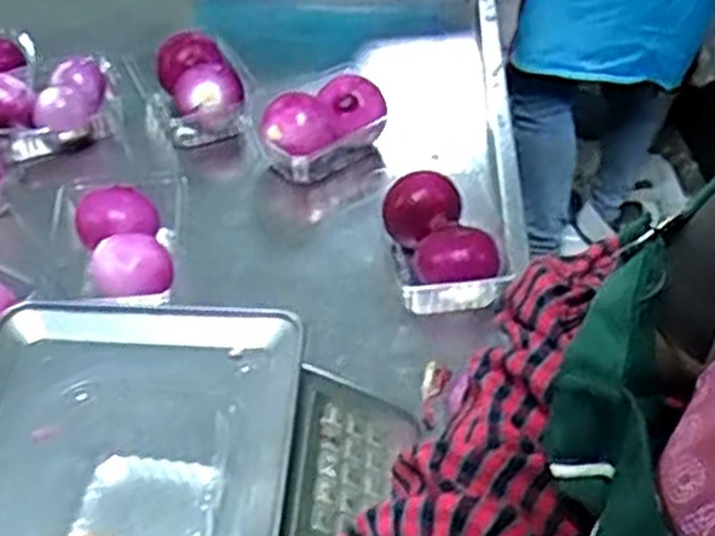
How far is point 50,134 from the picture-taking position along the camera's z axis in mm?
968

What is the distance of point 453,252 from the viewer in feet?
2.615

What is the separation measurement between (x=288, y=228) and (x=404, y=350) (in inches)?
7.77

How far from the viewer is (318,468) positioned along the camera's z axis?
24.37 inches

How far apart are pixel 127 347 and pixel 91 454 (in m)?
0.090

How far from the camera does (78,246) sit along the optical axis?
2.910 ft

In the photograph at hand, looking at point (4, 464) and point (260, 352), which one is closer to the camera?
point (4, 464)

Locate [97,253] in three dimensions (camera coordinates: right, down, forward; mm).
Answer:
(-237, -13, 791)

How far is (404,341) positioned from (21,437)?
0.356m

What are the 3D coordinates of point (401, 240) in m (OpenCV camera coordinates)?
(0.044, -0.028, 0.878)

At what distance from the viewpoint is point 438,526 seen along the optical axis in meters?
0.342

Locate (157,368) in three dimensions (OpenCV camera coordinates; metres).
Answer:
(-0.145, 0.073, 0.633)

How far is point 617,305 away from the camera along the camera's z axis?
0.360 metres

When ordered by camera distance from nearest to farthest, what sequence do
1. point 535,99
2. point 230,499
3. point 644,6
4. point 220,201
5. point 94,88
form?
point 230,499, point 220,201, point 94,88, point 644,6, point 535,99

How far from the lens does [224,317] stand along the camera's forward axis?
65.3 cm

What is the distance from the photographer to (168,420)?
605mm

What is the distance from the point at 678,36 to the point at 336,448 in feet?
4.291

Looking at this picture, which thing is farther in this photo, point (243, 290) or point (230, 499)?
point (243, 290)

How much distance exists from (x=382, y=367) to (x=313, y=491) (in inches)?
8.19

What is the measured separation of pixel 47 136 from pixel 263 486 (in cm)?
57.4

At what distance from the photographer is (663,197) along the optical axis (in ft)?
7.151

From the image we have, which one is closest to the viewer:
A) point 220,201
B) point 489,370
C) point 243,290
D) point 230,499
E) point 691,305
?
point 691,305
